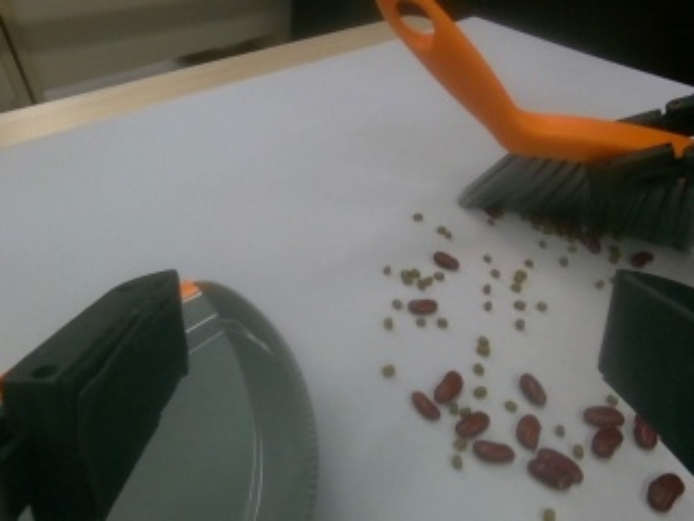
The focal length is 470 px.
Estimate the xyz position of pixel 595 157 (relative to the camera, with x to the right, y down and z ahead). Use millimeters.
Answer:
(131, -54, 248)

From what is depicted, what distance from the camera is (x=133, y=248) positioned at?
0.848 ft

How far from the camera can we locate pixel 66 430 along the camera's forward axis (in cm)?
5.7

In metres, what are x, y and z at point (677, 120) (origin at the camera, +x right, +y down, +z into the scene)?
(0.173, -0.073, 0.245)

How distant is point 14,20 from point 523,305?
1.428 m

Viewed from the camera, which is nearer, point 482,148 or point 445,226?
point 445,226

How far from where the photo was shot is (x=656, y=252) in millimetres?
288

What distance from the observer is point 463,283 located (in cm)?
25.7

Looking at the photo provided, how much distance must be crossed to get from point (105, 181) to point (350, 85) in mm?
238

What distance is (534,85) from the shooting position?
0.472 metres

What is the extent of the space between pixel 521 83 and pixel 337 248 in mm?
321

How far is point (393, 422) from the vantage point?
0.638 ft

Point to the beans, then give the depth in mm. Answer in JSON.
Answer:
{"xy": [471, 426], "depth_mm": 193}

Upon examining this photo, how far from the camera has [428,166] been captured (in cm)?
34.4

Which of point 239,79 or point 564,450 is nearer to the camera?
point 564,450

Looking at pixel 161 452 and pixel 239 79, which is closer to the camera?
pixel 161 452

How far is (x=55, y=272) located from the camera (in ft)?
0.791

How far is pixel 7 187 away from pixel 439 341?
0.905ft
